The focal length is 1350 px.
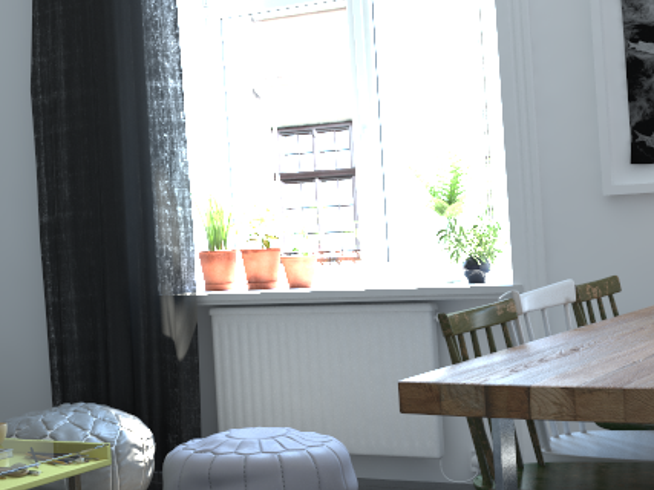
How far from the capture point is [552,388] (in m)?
2.52

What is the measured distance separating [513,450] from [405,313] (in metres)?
2.58

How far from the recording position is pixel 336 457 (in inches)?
164

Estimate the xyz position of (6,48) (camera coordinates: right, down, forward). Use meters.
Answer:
(-1.49, -0.92, 6.15)

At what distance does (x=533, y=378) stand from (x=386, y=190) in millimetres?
3250

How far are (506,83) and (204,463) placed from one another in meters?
1.88

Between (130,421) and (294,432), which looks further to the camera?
(130,421)

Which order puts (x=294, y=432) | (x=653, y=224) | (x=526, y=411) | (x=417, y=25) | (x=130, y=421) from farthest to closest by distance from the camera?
(x=417, y=25), (x=130, y=421), (x=653, y=224), (x=294, y=432), (x=526, y=411)

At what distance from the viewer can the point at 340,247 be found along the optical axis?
19.5 feet

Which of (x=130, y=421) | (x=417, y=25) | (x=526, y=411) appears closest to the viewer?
(x=526, y=411)

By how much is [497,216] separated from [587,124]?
79 cm

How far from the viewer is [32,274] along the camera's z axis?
613cm

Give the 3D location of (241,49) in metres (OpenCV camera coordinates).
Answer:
(-0.39, -0.89, 6.14)

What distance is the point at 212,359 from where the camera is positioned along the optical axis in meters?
5.83

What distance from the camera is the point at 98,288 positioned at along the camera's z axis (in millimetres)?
5784

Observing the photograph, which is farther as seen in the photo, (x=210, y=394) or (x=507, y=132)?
(x=210, y=394)

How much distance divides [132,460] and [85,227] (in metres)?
1.21

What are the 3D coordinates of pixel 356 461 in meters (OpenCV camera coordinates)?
(0.11, 0.88, 5.54)

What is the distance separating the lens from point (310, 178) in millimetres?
6004

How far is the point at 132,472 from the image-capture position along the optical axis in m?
5.05

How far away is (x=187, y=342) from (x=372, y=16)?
1610 mm

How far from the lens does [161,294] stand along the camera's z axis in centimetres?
566
